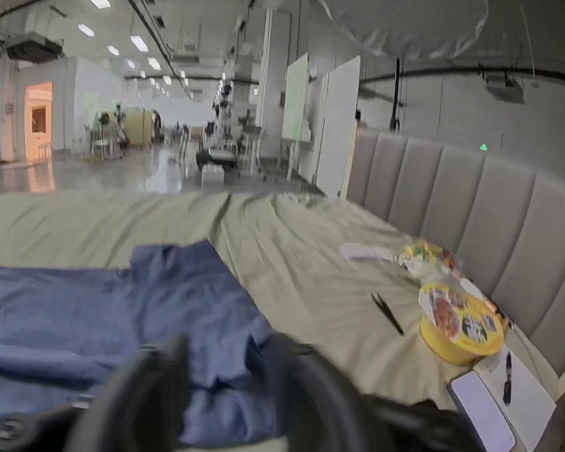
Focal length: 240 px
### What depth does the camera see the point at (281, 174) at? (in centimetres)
It's about 446.1 cm away.

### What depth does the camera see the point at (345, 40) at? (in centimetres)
It's about 609.0 cm away.

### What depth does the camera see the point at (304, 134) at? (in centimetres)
It's about 364.6 cm away.

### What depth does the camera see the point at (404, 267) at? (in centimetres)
It's about 57.1 cm away.

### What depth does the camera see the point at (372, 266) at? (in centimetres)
It's about 55.8 cm away.

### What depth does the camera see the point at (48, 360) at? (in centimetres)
It's about 16.2 cm away.

